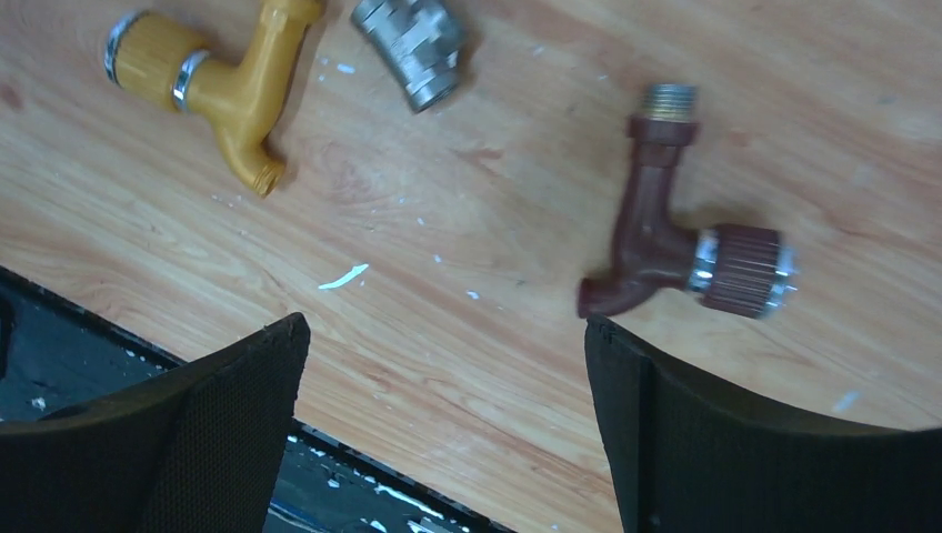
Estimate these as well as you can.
Input: What is the position of the short grey fitting in centimeters, measured from the camera along the axes x forward, y right, z up?
Output: 18.9, -2.1, 9.3
